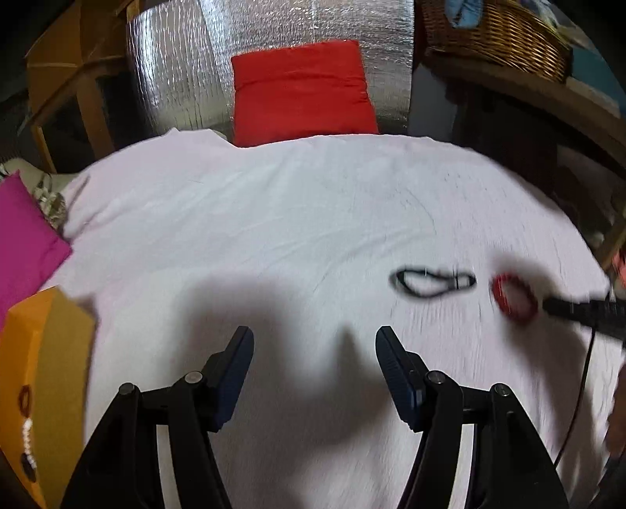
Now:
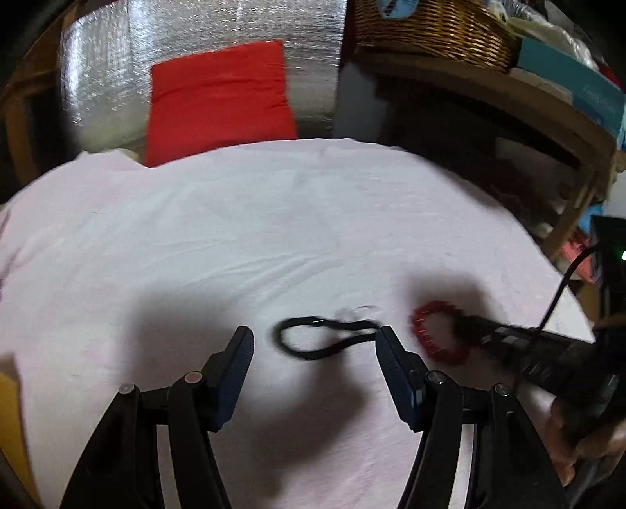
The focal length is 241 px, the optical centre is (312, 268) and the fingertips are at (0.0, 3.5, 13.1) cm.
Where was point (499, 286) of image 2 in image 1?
[557, 273]
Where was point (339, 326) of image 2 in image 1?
[440, 278]
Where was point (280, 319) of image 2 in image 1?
[397, 267]
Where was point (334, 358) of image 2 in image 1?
[438, 301]
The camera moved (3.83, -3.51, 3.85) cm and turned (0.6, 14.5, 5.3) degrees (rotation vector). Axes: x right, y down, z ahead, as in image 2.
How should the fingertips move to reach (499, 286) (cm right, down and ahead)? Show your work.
Same point in image 1: (557, 273)
Lens distortion: too large to triangulate
Depth by eye ≈ 20.4 cm
Right of the camera ≈ 20.4 cm
Down from the camera ≈ 1.9 cm
From the fingertips = (right, down, depth) - fingertips = (20.4, 1.9, 20.4) - (0.0, 3.5, 13.1) = (20.4, -1.6, 7.3) cm
Between the fingers? no
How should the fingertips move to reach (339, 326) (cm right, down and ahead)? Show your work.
Same point in image 1: (440, 278)
Lens distortion: large, but it has little effect on this depth
Without the rotation = (440, 278) rotated by (-0.6, -14.5, -5.3) degrees = (370, 271)
Shift in y = 271 - 326 = -55 px
Pixels from centre = 271 - 268 = 3 px
Depth = (focal length · move down - pixels from centre · move ahead) / shift = (241 · (-3.51) - 3 · 3.85) / (-55) = (-845.91 - 11.55) / (-55) = -857.46 / (-55) = 15.6 cm
Right of the camera = (x - centre x) · depth / focal length = (339 - 312) · 15.6 / 241 = 1.7 cm
Down from the camera = (y - centre y) · depth / focal length = (326 - 268) · 15.6 / 241 = 3.8 cm
From the fingertips = (right, down, depth) - fingertips = (1.7, 3.8, 15.6) - (0.0, 3.5, 13.1) = (1.7, 0.3, 2.5) cm
Between the fingers? no
